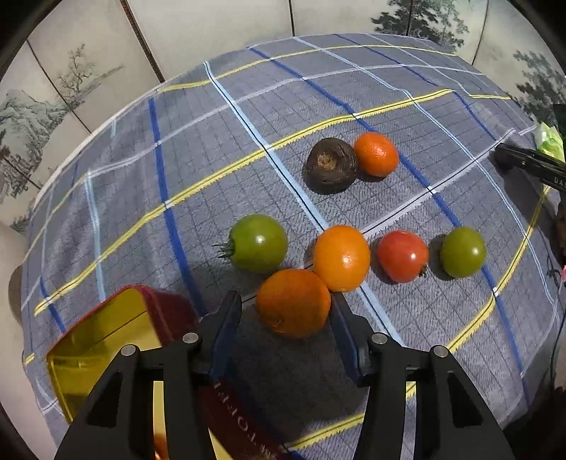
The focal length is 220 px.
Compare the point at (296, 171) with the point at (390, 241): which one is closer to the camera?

the point at (390, 241)

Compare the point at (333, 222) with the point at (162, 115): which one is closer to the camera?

the point at (333, 222)

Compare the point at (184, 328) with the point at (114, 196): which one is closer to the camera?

the point at (184, 328)

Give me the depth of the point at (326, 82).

0.225 m

